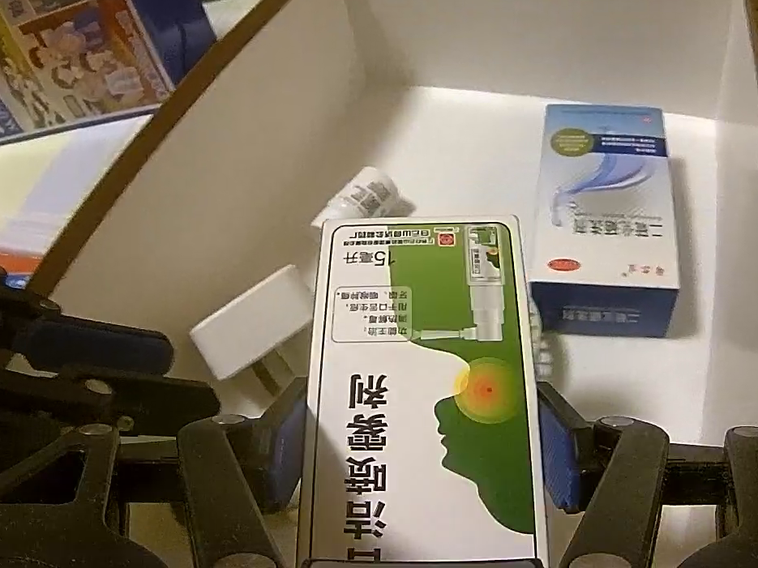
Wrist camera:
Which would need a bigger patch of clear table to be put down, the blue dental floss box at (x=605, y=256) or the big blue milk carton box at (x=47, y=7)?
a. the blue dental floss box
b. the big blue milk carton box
b
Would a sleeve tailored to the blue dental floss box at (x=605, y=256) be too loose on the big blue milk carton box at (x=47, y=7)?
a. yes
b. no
b
